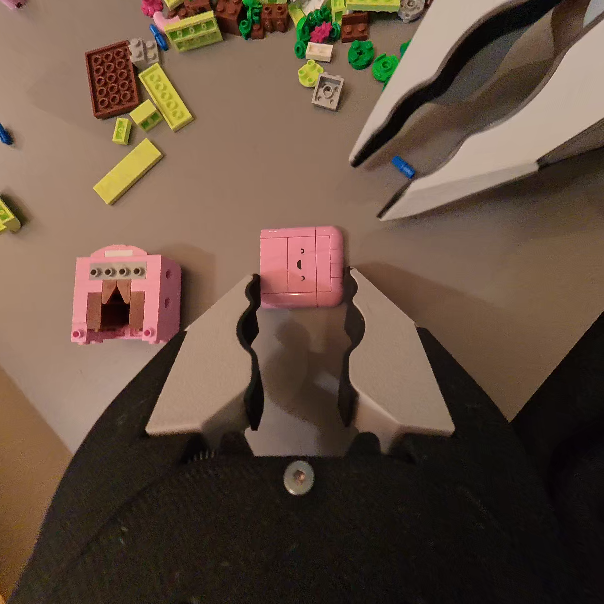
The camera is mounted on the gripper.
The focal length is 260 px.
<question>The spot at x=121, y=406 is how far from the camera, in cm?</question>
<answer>Roughly 6.7 centimeters.</answer>
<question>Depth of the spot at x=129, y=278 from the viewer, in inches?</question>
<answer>Approximately 5.4 inches.</answer>
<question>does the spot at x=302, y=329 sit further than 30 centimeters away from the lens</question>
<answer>No.</answer>
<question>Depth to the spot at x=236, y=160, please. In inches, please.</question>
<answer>Around 6.5 inches.</answer>
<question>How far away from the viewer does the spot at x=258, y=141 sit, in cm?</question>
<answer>Somewhere near 16.5 centimeters.</answer>
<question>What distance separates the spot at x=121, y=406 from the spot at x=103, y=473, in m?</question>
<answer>I get 0.017 meters.</answer>
